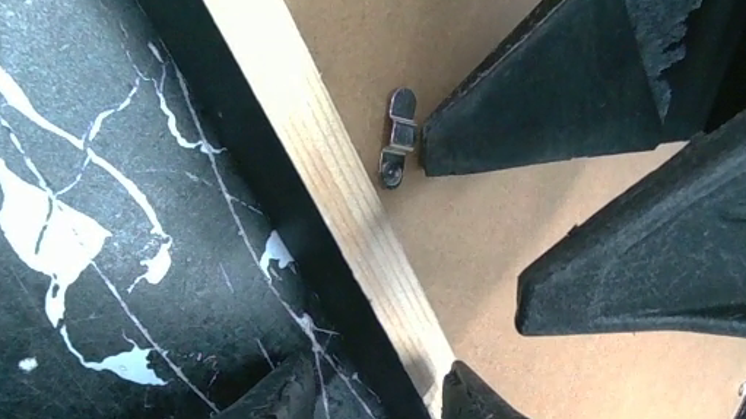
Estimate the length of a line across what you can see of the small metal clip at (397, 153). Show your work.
Real span ~ 2.3 cm
Edges: (392, 189), (408, 90)
Span in pixels = sqrt((408 - 392)**2 + (189 - 90)**2) = 100 px
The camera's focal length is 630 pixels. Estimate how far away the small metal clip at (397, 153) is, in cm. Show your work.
Depth = focal length * real span / span in pixels = 630 * 2.3 / 100 = 14.5 cm
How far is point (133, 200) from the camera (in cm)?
11.6
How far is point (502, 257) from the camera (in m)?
0.183
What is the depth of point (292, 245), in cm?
13.9
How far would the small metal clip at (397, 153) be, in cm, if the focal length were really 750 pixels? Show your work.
Depth = focal length * real span / span in pixels = 750 * 2.3 / 100 = 17.2 cm
